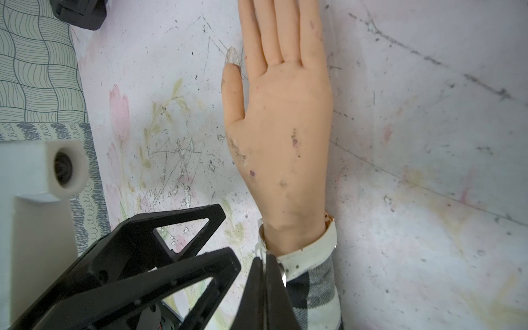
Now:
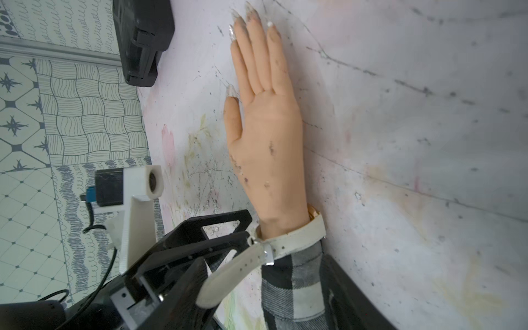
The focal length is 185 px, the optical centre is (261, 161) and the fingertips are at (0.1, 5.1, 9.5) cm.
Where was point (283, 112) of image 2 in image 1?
[314, 93]
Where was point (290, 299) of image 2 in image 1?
[304, 320]
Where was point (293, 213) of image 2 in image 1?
[313, 222]
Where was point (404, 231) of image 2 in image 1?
[437, 242]
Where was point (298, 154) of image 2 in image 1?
[325, 148]
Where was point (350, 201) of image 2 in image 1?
[377, 205]
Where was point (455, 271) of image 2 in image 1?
[488, 285]
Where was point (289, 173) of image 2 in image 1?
[314, 170]
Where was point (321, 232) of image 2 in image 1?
[334, 240]
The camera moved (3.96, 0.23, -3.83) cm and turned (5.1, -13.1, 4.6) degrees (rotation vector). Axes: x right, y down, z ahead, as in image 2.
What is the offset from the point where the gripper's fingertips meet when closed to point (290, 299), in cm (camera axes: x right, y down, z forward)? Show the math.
Same point in image 1: (304, 320)
Lens distortion: small
With the camera's turn undone = (304, 320) rotated by (-5.1, 13.1, -4.6) degrees = (375, 363)
Shift in x = 375 − 290 = 85 px
Pixels from centre = 375 − 261 = 114 px
Depth = (focal length × move right − pixels from centre × move ahead) / shift = (185 × 3.96 − 114 × (-3.83)) / 85 = (732.6 − (-436.62)) / 85 = 1169.22 / 85 = 13.8 cm
Right of the camera ≈ 2.2 cm
Down from the camera ≈ 9.6 cm
Offset = (right, down, depth) − fingertips = (2.2, 9.6, 13.8) − (0.1, 5.1, 9.5) = (2.1, 4.5, 4.3) cm
Between the fingers? no
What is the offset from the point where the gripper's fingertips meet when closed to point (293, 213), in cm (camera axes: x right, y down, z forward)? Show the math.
Same point in image 1: (313, 222)
Lens distortion: small
With the camera's turn undone = (313, 222) rotated by (-5.1, 13.1, -4.6) degrees = (372, 242)
Shift in x = 372 − 293 = 79 px
Pixels from centre = 372 − 261 = 111 px
Depth = (focal length × move right − pixels from centre × move ahead) / shift = (185 × 3.96 − 111 × (-3.83)) / 79 = (732.6 − (-425.13)) / 79 = 1157.73 / 79 = 14.7 cm
Right of the camera ≈ 2.6 cm
Down from the camera ≈ 3.9 cm
Offset = (right, down, depth) − fingertips = (2.6, 3.9, 14.7) − (0.1, 5.1, 9.5) = (2.5, -1.2, 5.2) cm
Between the fingers? no
